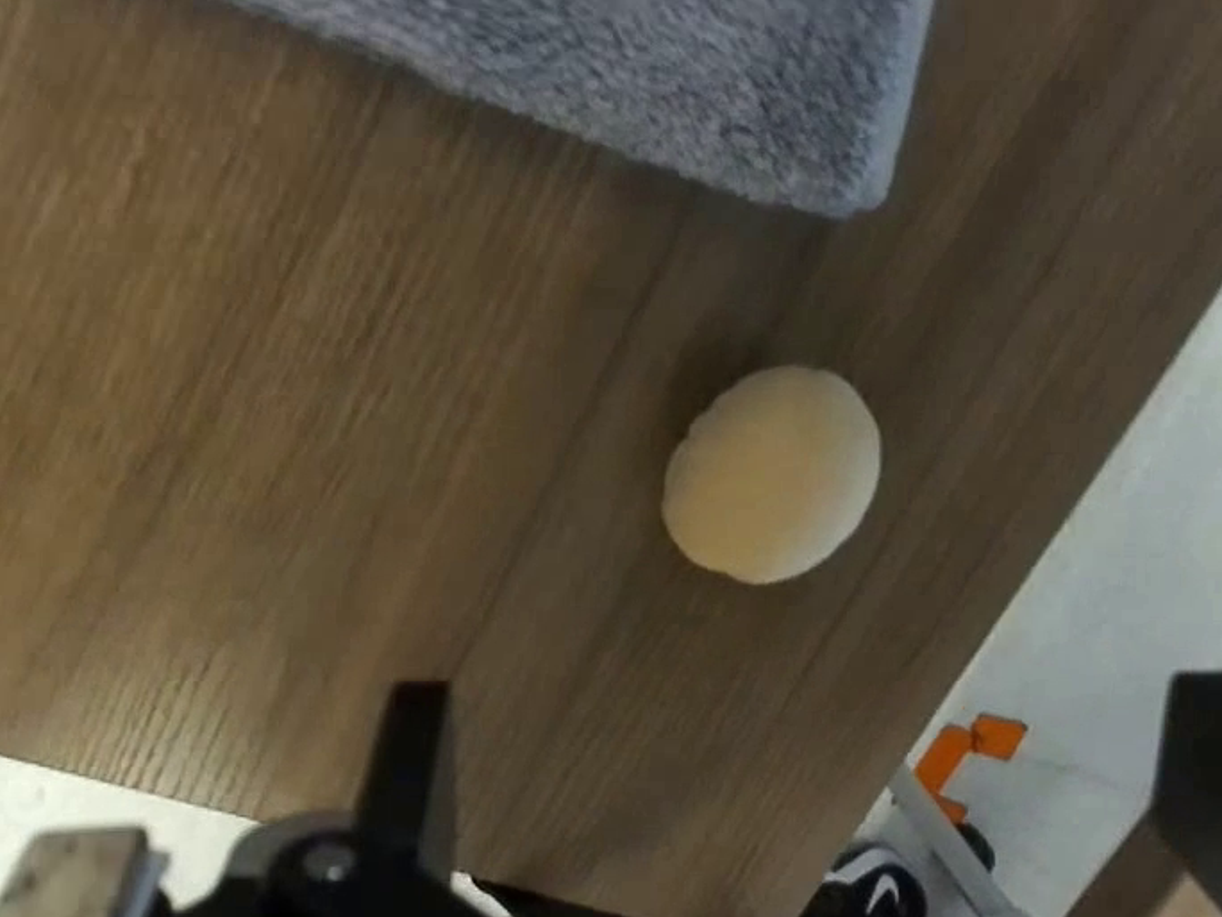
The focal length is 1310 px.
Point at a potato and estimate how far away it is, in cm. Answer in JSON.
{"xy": [772, 476], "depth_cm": 30.3}
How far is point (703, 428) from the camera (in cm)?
31.4
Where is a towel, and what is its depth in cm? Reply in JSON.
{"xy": [665, 45], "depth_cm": 26.5}
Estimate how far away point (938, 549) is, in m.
0.355
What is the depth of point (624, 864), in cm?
37.8
